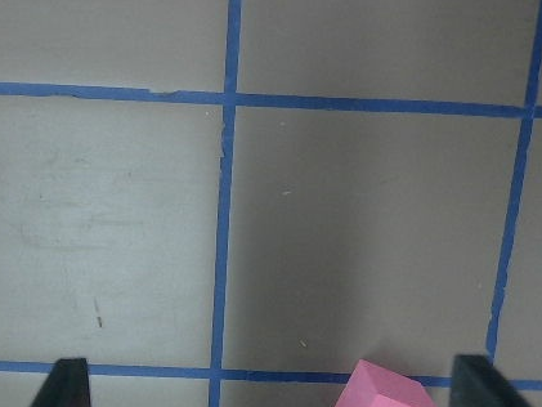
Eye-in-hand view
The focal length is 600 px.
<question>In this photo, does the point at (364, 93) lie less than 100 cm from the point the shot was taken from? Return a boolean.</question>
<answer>True</answer>
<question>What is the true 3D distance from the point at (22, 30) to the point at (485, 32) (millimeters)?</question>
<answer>359 mm.</answer>
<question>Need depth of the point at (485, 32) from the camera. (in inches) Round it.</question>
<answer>19 in.</answer>
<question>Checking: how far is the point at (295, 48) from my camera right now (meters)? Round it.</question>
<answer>0.48 m.</answer>
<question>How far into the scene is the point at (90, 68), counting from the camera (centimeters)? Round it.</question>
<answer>47 cm.</answer>
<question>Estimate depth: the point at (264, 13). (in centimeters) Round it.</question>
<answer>47 cm.</answer>
